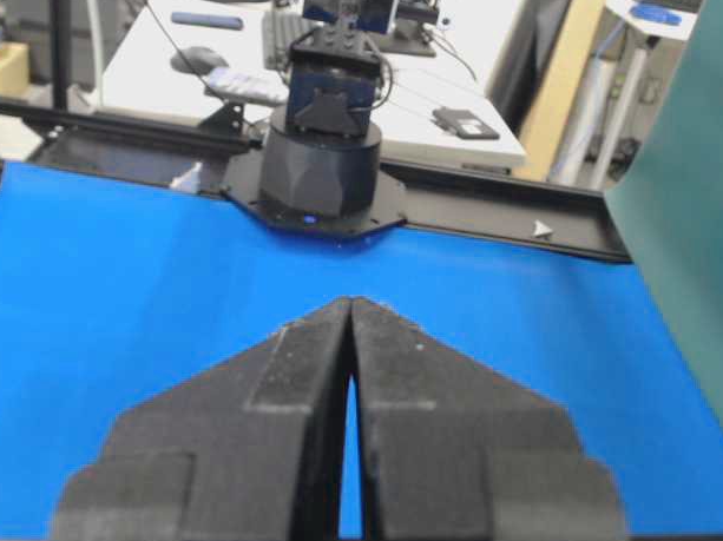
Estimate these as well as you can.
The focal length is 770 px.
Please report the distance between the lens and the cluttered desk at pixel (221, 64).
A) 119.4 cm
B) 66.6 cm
A
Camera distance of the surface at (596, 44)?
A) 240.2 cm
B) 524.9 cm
A
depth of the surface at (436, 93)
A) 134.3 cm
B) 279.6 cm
A
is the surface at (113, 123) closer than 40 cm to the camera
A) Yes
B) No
B
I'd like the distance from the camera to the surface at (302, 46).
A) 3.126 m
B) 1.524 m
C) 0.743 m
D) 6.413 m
C
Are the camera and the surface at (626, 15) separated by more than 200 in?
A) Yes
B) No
B
